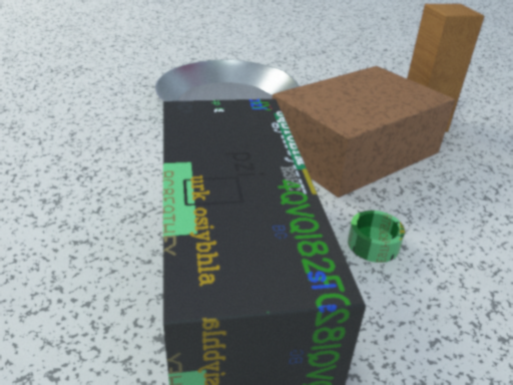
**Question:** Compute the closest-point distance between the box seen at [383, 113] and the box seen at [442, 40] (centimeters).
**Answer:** 1.0 cm

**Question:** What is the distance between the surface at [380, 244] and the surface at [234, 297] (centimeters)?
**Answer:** 15.3 cm

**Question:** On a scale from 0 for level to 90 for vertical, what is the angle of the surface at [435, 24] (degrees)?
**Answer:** 90°

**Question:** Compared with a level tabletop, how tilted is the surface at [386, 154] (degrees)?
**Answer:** 90°

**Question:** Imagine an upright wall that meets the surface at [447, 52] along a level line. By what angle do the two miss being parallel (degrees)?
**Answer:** 0°

